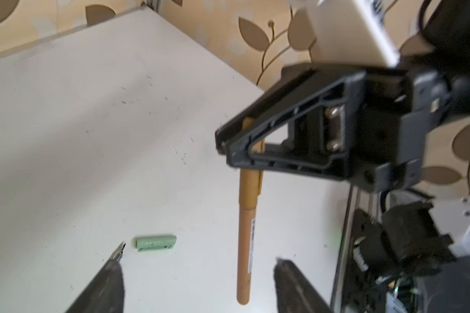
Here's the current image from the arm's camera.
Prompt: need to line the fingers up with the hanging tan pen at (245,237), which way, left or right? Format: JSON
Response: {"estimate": "right"}

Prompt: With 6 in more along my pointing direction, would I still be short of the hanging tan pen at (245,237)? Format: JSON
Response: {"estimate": false}

